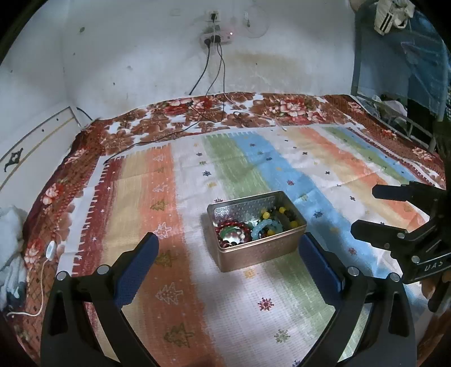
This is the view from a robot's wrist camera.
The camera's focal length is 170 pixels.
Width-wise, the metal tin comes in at eleven centimetres.
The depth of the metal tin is thirty-one centimetres.
